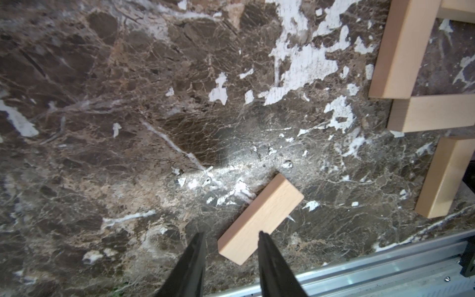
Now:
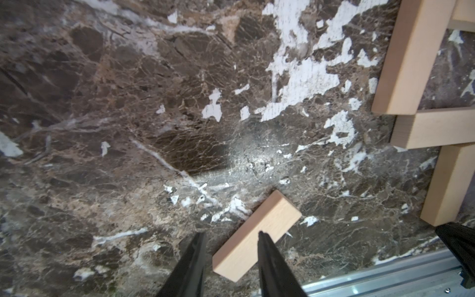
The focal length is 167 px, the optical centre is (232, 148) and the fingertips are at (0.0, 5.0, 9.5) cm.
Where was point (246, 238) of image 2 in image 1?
[249, 221]
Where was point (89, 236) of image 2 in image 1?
[99, 217]
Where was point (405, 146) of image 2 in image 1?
[402, 130]
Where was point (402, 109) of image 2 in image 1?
[397, 93]
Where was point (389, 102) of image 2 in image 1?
[384, 86]
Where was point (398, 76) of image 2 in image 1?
[393, 60]
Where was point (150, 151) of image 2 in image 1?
[159, 133]
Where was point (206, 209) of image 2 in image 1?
[212, 192]
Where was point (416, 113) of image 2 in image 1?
[410, 97]
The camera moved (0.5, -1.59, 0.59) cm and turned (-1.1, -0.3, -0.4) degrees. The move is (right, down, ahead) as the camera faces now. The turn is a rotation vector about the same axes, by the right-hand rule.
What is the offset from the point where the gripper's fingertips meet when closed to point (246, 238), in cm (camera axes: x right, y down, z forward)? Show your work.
Same point in image 1: (249, 221)
Lens distortion: small, but non-square pixels can throw off triangulation
Depth by eye ≈ 14.6 cm
Right of the camera ≈ 1.2 cm
Down from the camera ≈ 7.3 cm
From the fingertips = (right, down, depth) - fingertips = (1.2, 7.3, 14.6) - (0.0, 5.0, 9.5) = (1.2, 2.3, 5.1) cm
Between the fingers? no
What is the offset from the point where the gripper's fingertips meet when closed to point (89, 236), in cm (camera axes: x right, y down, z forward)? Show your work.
Same point in image 1: (99, 217)
Lens distortion: small
Corrected for the turn = (99, 217) rotated by (1.1, 0.3, 0.4) degrees = (101, 212)
Shift in y = 212 - 236 = -24 px
Pixels from centre = 212 - 148 = 64 px
Depth = (focal length * move down - pixels from centre * move ahead) / shift = (167 * (-1.59) - 64 * 0.59) / (-24) = (-265.53 - 37.76) / (-24) = -303.29 / (-24) = 12.6 cm
Right of the camera ≈ -10.8 cm
Down from the camera ≈ 6.3 cm
From the fingertips = (right, down, depth) - fingertips = (-10.8, 6.3, 12.6) - (0.0, 5.0, 9.5) = (-10.8, 1.3, 3.1) cm
Between the fingers? no
